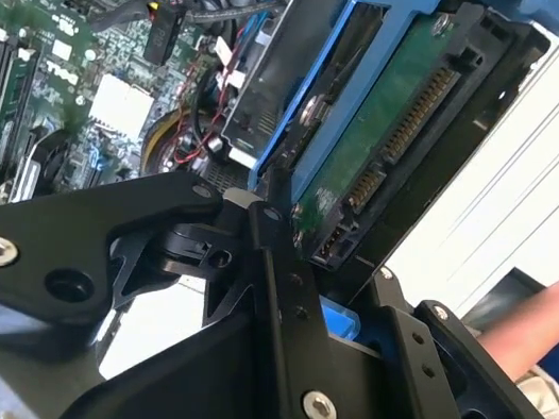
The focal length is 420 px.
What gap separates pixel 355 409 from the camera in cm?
7.9

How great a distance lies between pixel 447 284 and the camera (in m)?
0.535

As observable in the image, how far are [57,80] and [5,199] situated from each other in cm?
14.7

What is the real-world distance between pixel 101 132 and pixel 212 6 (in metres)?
0.154

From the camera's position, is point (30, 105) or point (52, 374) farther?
point (30, 105)

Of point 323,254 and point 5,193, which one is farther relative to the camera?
point 5,193

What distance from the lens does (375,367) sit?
0.093 m

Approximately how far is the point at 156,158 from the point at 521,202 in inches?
15.59

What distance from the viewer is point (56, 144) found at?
362 mm

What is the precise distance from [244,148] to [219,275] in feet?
0.528

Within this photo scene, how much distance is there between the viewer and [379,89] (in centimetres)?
12.1

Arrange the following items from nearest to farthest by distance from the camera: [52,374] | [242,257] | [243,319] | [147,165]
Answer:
1. [52,374]
2. [243,319]
3. [242,257]
4. [147,165]

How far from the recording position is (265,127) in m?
0.272

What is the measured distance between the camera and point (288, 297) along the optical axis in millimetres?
87

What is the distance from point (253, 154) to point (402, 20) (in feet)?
0.505

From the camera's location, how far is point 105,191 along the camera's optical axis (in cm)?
9.2

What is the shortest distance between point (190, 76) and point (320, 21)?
6.43 inches

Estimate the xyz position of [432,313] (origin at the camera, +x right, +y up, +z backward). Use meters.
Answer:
(0.042, -0.029, -0.114)

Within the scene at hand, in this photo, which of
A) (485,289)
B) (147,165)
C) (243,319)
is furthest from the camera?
(485,289)

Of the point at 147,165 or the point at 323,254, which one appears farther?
the point at 147,165

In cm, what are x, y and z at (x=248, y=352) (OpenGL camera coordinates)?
(-0.6, -2.7, -7.8)

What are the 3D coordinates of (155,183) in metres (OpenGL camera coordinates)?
(-0.030, 0.006, -0.104)

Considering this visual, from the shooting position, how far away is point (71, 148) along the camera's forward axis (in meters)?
0.409
